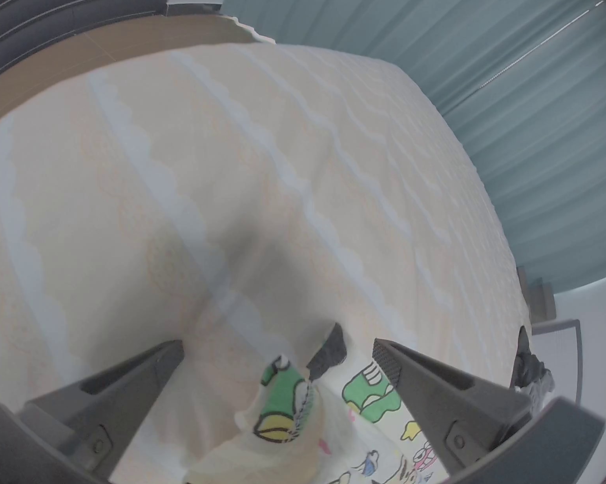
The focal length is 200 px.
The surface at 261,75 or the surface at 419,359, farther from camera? the surface at 261,75
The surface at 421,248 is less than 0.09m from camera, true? no
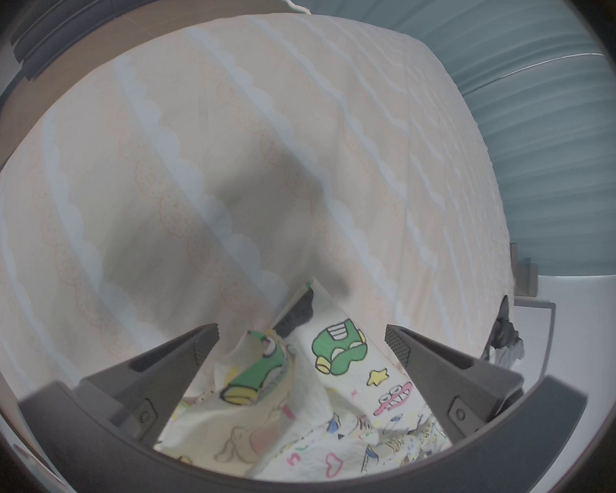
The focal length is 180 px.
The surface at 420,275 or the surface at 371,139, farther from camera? the surface at 420,275
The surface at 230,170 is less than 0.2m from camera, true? yes
